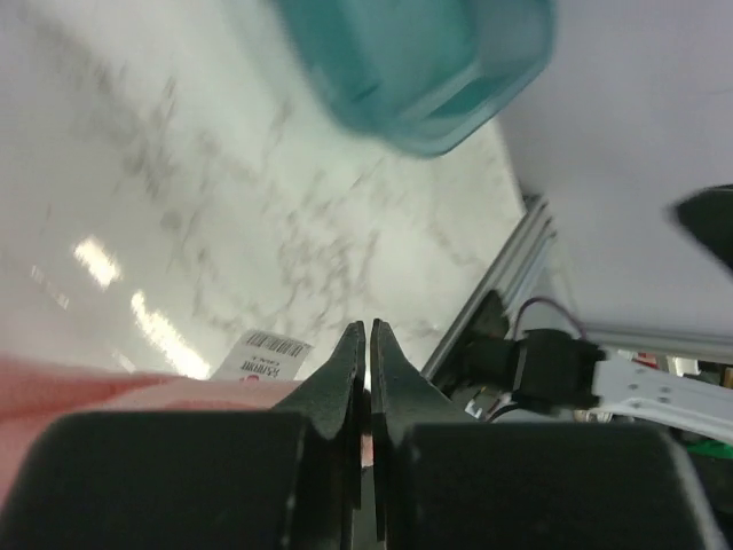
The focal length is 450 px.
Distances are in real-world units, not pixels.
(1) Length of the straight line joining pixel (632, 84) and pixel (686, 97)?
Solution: Around 6.1 centimeters, point to point.
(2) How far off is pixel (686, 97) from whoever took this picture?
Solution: Somewhere near 52.0 centimeters.
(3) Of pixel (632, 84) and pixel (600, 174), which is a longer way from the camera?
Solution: The farther one is pixel (600, 174).
